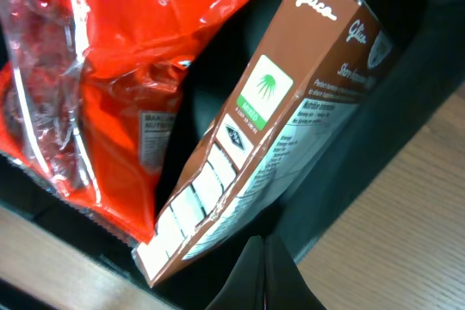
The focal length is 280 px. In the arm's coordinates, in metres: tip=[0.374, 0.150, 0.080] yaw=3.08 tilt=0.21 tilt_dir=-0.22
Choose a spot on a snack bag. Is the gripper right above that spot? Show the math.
Snack bag: at (84, 93)
Going straight down, the gripper lands at: (280, 189)
Error right in the image ≈ -0.074 m
Error up in the image ≈ 0.048 m
Image right, in the arm's axes = (cos(yaw), sin(yaw)) = (cos(3.08), sin(3.08)) = (-0.998, 0.062)
Image up, in the arm's axes = (-sin(yaw), cos(yaw)) = (-0.062, -0.998)
Move = error right × image right + error up × image up = -0.074 × (-0.998, 0.062) + 0.048 × (-0.062, -0.998) = (0.071, -0.052) m
Goal = tip + move = (0.374, 0.150) + (0.071, -0.052) = (0.445, 0.098) m
Length of the move = √(0.071² + (-0.052)²) = 0.088 m
Lined up (within 0.02 m)? 0.088 ≥ 0.02, so no
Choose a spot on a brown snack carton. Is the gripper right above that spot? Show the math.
Brown snack carton: at (325, 55)
Going straight down, the gripper lands at: (280, 189)
Error right in the image ≈ 0.016 m
Error up in the image ≈ 0.063 m
Image right, in the arm's axes = (cos(yaw), sin(yaw)) = (cos(3.08), sin(3.08)) = (-0.998, 0.062)
Image up, in the arm's axes = (-sin(yaw), cos(yaw)) = (-0.062, -0.998)
Move = error right × image right + error up × image up = 0.016 × (-0.998, 0.062) + 0.063 × (-0.062, -0.998) = (-0.020, -0.062) m
Goal = tip + move = (0.374, 0.150) + (-0.020, -0.062) = (0.354, 0.088) m
Length of the move = √((-0.020)² + (-0.062)²) = 0.065 m
Lined up (within 0.02 m)? 0.065 ≥ 0.02, so no
